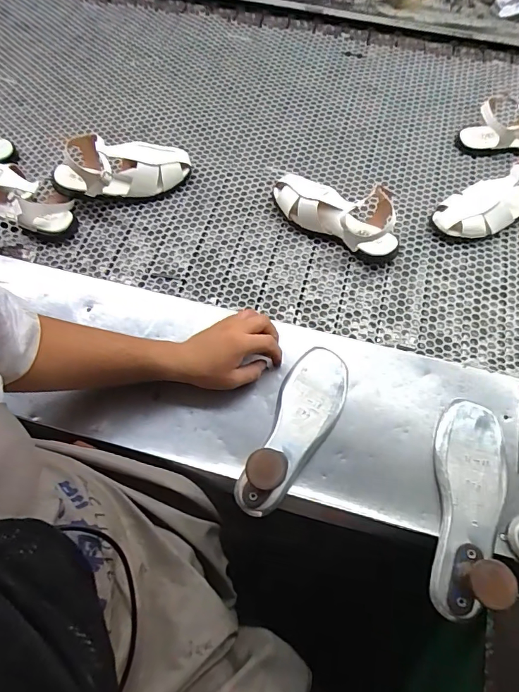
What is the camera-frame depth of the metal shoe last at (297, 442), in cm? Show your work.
Edge pixels: (334, 352), (252, 517)
Actual span across the line of sight ≈ 23.7 cm
Span in pixels = √((334 − 252)² + (517 − 352)²) = 184 px
Focal length ≈ 440 px
Distance = focal length × actual span / span in pixels = 440 × 23.7 / 184 = 56.7 cm
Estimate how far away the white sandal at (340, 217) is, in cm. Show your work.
Edge pixels: (274, 201), (396, 218)
Actual span across the line of sight ≈ 21.2 cm
Span in pixels = √((396 − 274)² + (218 − 201)²) = 123 px
Distance = focal length × actual span / span in pixels = 440 × 21.2 / 123 = 75.8 cm
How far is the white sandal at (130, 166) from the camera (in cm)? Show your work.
Edge pixels: (64, 150), (192, 172)
Actual span across the line of sight ≈ 23.4 cm
Span in pixels = √((192 − 64)² + (172 − 150)²) = 130 px
Distance = focal length × actual span / span in pixels = 440 × 23.4 / 130 = 79.2 cm
